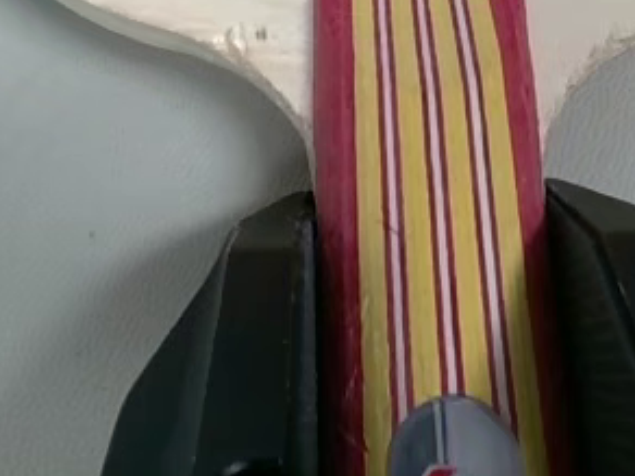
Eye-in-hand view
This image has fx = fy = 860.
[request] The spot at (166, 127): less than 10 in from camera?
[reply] Yes
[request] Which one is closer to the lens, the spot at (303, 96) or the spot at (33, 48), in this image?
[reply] The spot at (303, 96)
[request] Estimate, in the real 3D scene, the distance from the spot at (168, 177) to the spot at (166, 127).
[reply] Around 0.3 in
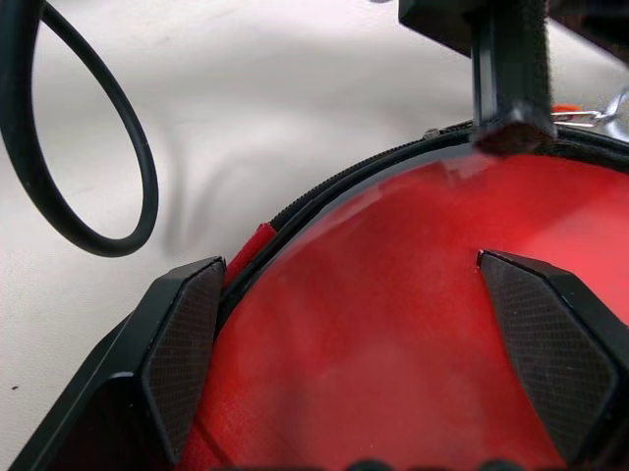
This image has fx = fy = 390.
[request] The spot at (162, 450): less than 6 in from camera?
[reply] Yes
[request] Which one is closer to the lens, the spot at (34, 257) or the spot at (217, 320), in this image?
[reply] The spot at (217, 320)
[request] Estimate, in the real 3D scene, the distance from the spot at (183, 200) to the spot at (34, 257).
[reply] Around 2.0 in
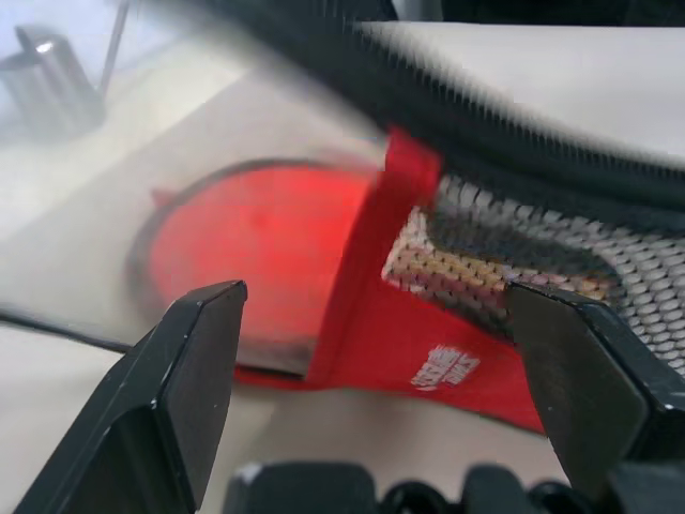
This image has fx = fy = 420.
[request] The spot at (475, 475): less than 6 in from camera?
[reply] Yes
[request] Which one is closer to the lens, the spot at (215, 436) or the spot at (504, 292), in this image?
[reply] The spot at (215, 436)
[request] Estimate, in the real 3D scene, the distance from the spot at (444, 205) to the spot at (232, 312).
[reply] Around 2.1 in
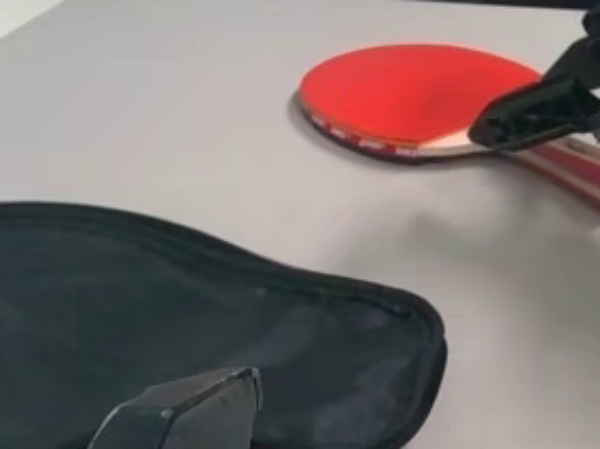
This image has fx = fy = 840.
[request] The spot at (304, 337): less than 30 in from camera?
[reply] Yes
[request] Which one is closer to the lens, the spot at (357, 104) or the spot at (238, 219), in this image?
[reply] The spot at (238, 219)
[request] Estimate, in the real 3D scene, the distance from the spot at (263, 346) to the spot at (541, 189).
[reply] Around 7.4 in
